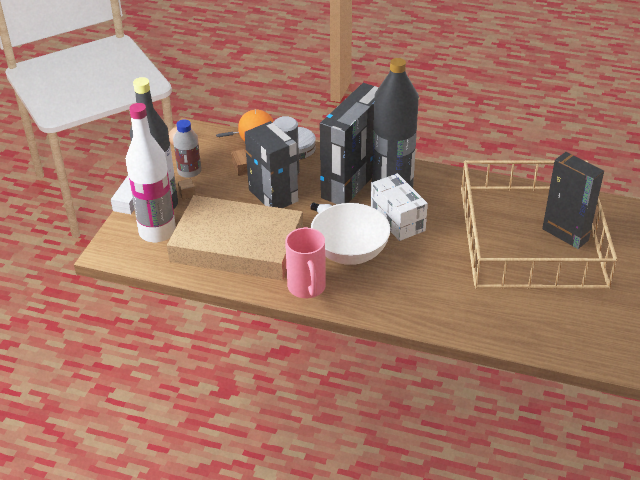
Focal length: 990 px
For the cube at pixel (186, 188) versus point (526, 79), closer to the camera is the cube at pixel (186, 188).
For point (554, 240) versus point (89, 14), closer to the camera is point (554, 240).
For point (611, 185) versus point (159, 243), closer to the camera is point (159, 243).
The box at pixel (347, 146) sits 6.5 feet from the camera.
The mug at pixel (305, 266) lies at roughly 6.0 feet from the camera.
